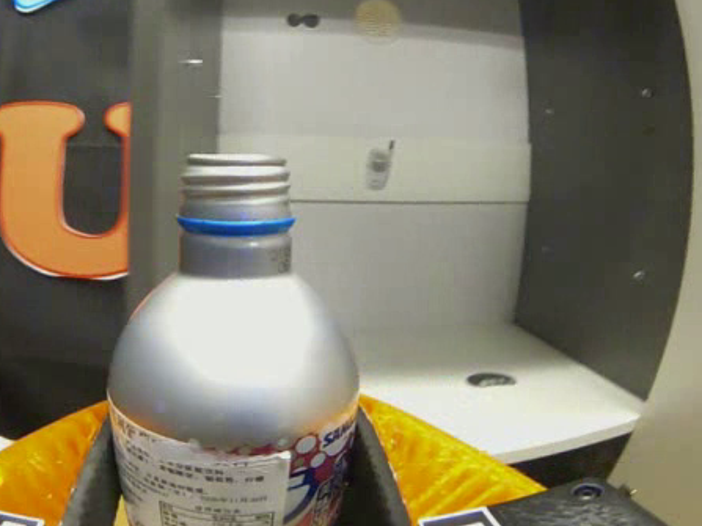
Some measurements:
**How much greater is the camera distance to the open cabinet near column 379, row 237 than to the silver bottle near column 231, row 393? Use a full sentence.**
With the silver bottle near column 231, row 393 set to zero depth, the open cabinet near column 379, row 237 sits at 442 mm.

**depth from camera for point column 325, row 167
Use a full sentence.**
The camera's distance to point column 325, row 167 comes out to 510 mm.

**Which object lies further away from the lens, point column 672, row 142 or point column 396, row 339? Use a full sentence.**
Looking at point column 672, row 142 and point column 396, row 339, the one further back is point column 396, row 339.

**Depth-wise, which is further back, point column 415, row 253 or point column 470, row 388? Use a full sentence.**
Between point column 415, row 253 and point column 470, row 388, the more distant from the lens is point column 415, row 253.

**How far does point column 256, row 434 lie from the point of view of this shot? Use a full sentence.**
Along the camera's viewing axis, point column 256, row 434 is 93 mm out.

